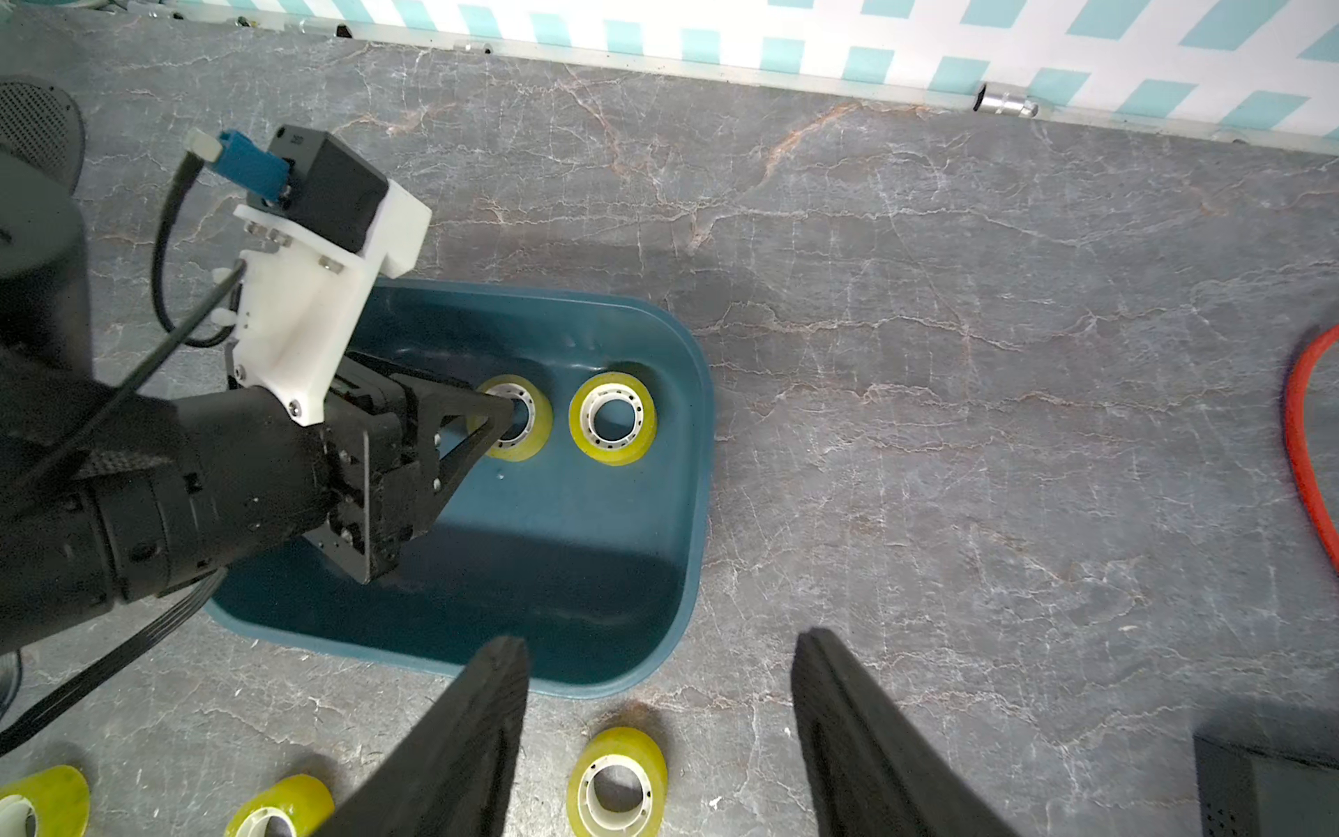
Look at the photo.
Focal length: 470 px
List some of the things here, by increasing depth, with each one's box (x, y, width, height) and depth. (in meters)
dark teal tray: [209, 280, 505, 418]; 0.261 m
silver metal cylinder: [974, 84, 65, 34]; 0.308 m

